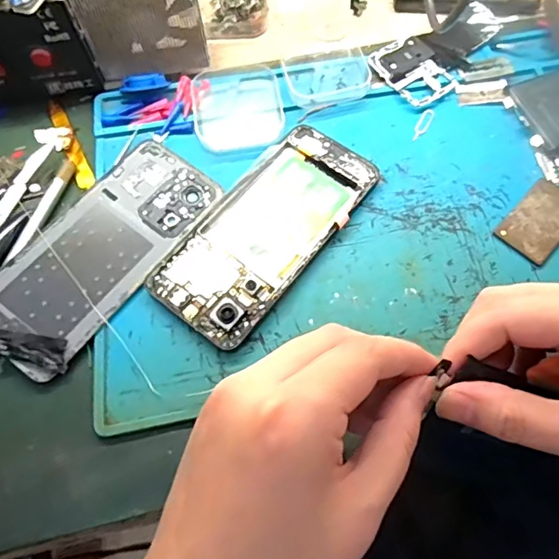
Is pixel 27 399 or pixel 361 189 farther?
pixel 361 189

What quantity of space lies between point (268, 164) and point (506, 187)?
167 millimetres

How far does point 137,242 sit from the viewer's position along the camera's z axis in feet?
1.09

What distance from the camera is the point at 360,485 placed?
0.610ft

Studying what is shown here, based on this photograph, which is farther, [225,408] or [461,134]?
[461,134]

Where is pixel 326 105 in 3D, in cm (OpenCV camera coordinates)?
(3.6, -13.2, 37.0)

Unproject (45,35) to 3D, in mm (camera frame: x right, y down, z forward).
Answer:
(-153, -161, 335)

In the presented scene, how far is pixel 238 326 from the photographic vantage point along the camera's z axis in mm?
302

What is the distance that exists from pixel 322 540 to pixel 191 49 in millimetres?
343

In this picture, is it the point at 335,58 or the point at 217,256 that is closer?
the point at 217,256

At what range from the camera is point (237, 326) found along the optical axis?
30.2cm

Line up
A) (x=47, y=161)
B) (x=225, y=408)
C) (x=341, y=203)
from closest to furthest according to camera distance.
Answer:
(x=225, y=408) < (x=341, y=203) < (x=47, y=161)

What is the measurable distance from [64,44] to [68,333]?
7.71 inches

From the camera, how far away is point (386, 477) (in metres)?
0.19

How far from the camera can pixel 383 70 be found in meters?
0.38

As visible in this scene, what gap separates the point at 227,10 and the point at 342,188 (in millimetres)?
196

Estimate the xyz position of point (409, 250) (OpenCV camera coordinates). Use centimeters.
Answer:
(8.5, -1.9, 32.0)

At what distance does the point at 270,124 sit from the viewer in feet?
1.21

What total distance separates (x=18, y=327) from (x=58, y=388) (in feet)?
0.15

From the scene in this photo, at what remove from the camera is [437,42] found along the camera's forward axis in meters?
0.38

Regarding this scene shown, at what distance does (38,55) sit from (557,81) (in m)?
0.38

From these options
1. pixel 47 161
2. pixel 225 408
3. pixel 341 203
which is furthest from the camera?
pixel 47 161

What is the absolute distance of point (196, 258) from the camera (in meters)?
0.32
